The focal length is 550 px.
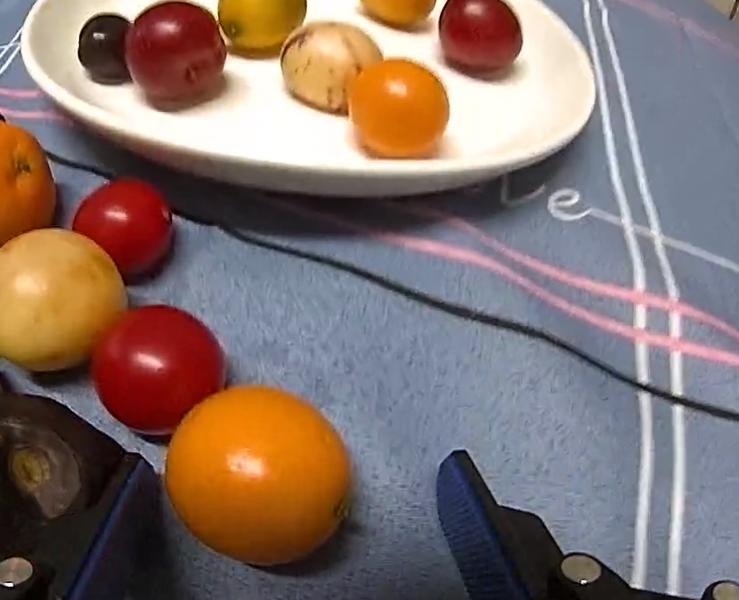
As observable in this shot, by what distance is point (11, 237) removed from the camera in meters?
0.131

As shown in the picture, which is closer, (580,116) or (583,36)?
(580,116)

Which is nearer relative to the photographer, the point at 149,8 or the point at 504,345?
the point at 504,345

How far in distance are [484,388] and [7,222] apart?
141 mm

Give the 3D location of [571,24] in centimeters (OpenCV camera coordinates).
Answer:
(13.3, -17.5, 30.2)

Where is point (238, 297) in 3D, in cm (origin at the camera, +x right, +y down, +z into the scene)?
(-3.7, -0.1, 15.3)

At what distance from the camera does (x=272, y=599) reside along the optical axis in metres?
0.107

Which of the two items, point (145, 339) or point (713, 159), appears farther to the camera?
point (713, 159)

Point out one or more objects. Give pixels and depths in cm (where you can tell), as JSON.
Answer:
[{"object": "dark wrinkled fruit", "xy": [8, 475], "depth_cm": 8.5}, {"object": "small orange fruit", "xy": [258, 473], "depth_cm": 9.6}, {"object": "white plate", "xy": [531, 133]}]

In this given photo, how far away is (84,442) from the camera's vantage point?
10.1 cm

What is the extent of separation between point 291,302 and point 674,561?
0.441 ft

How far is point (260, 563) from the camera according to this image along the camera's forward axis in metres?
0.100

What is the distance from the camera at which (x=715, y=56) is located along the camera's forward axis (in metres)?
0.329

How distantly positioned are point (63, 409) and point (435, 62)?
223 millimetres

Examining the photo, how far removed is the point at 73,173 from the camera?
173 millimetres

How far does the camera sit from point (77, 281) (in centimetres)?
11.6

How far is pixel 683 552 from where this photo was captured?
0.413 feet

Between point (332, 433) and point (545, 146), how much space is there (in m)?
0.119
